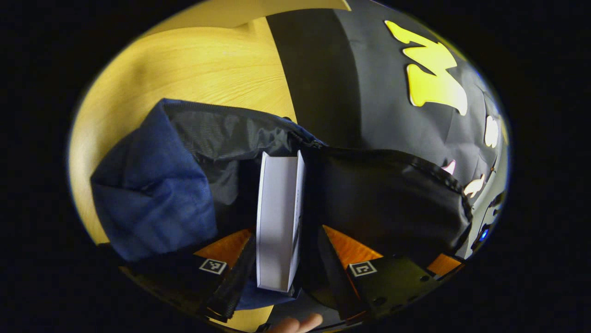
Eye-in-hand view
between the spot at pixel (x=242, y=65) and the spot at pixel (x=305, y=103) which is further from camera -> spot at pixel (x=305, y=103)
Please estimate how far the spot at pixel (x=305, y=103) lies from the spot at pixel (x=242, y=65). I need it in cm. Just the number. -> 21.4
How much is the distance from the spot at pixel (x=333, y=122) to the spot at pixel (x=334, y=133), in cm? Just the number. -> 3.9
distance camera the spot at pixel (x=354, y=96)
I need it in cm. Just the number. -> 29.7
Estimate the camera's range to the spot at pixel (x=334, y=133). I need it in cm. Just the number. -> 40.1
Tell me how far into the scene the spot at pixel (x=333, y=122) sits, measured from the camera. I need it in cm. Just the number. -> 37.5
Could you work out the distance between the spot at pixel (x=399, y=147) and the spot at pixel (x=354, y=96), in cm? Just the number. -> 23.1
